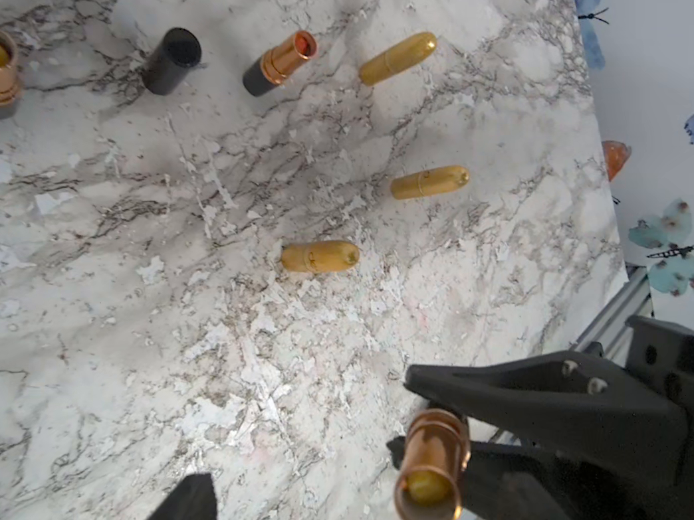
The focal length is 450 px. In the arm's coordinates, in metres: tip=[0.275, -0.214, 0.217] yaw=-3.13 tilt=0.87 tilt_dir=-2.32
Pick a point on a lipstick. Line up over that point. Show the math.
Lipstick: pixel (288, 56)
Where the gripper would land: (128, 371)
Gap right in the picture ≈ 0.064 m
Gap up in the picture ≈ 0.170 m
Picture right, in the arm's axes = (cos(yaw), sin(yaw)) = (cos(-3.13), sin(-3.13)) = (-1.000, -0.012)
Picture up, in the arm's axes = (-sin(yaw), cos(yaw)) = (0.012, -1.000)
Move = gap right * picture right + gap up * picture up = 0.064 * (-1.000, -0.012) + 0.170 * (0.012, -1.000) = (-0.062, -0.171) m
Goal = tip + move = (0.275, -0.214) + (-0.062, -0.171) = (0.213, -0.385) m
Distance to move = sqrt((-0.062)^2 + (-0.171)^2) = 0.182 m
Lined up before moving (within 0.02 m)? 0.182 >= 0.02, so no
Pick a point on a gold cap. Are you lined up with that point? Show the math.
Gold cap: pixel (408, 53)
Where the gripper would land: (128, 371)
Gap right in the picture ≈ 0.162 m
Gap up in the picture ≈ 0.203 m
Picture right, in the arm's axes = (cos(yaw), sin(yaw)) = (cos(-3.13), sin(-3.13)) = (-1.000, -0.012)
Picture up, in the arm's axes = (-sin(yaw), cos(yaw)) = (0.012, -1.000)
Move = gap right * picture right + gap up * picture up = 0.162 * (-1.000, -0.012) + 0.203 * (0.012, -1.000) = (-0.160, -0.205) m
Goal = tip + move = (0.275, -0.214) + (-0.160, -0.205) = (0.115, -0.419) m
Distance to move = sqrt((-0.160)^2 + (-0.205)^2) = 0.260 m
Lined up (within 0.02 m)? 0.260 >= 0.02, so no
